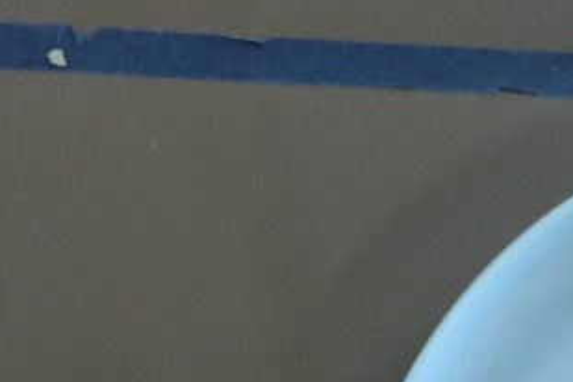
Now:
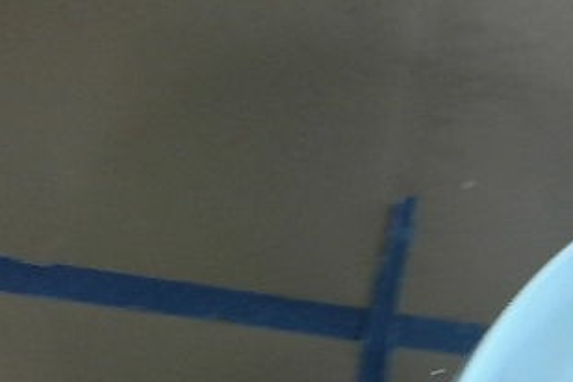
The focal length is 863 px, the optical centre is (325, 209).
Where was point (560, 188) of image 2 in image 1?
out of view
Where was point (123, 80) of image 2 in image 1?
out of view
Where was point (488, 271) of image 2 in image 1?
out of view
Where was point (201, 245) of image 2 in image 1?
out of view
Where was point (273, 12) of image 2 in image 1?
out of view
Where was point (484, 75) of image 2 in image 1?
out of view
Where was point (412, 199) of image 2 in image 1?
out of view
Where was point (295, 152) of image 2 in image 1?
out of view
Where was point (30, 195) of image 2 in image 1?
out of view
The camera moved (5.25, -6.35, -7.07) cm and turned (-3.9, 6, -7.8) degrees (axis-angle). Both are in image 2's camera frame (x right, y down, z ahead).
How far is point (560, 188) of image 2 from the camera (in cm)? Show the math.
Same point in image 1: out of view, so can't triangulate
Depth ≈ 27.3 cm
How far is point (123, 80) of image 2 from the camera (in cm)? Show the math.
Same point in image 1: out of view, so can't triangulate
Depth ≈ 24.8 cm
